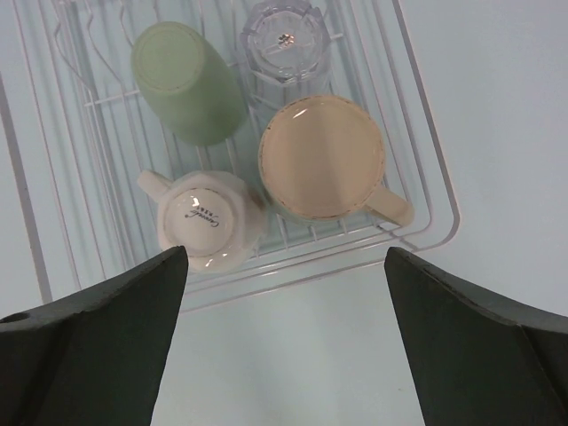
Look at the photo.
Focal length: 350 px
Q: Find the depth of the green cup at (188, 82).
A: The green cup at (188, 82) sits 23.1 centimetres from the camera.
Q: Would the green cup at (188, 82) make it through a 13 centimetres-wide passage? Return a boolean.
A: true
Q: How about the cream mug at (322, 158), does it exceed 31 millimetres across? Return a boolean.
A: true
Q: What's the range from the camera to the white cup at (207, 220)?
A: The distance from the camera to the white cup at (207, 220) is 22.5 centimetres.
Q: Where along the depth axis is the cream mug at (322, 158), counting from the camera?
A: Seen from the camera, the cream mug at (322, 158) lies at a depth of 20.7 centimetres.
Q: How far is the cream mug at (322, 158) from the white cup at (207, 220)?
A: In the real scene, the cream mug at (322, 158) and the white cup at (207, 220) are separated by 8.4 centimetres, point to point.
